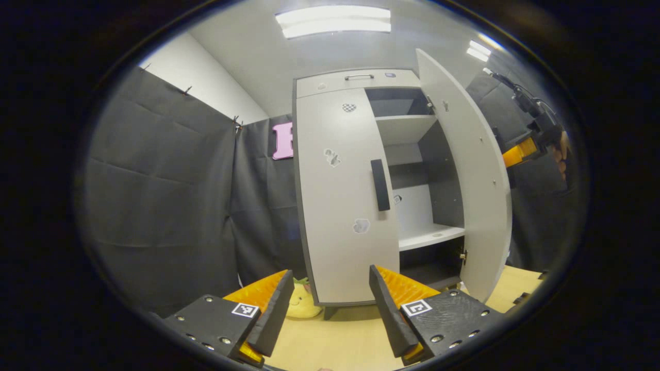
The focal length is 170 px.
Between the yellow plush toy at pixel (302, 305) and the shoe cabinet at pixel (356, 80), the more distant from the lens is the shoe cabinet.
Between point (353, 111) and point (277, 262), the more distant from the lens is point (277, 262).
Between point (228, 228) and point (416, 136), the more distant from the lens is point (228, 228).
